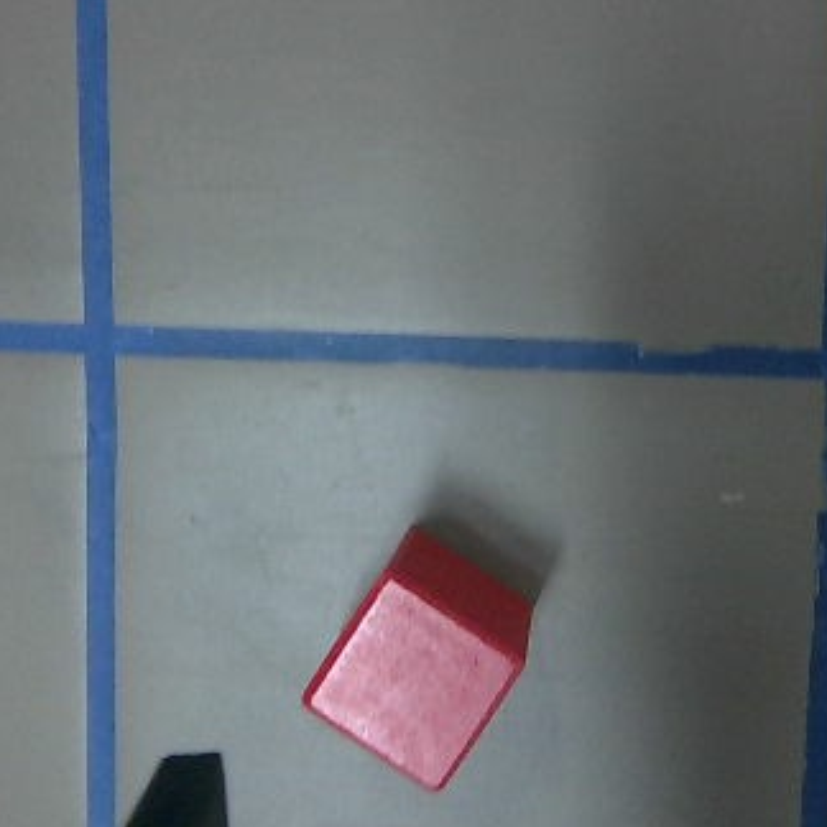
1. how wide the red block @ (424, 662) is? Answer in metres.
0.049 metres
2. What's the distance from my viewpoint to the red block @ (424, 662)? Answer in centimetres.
33.8 centimetres
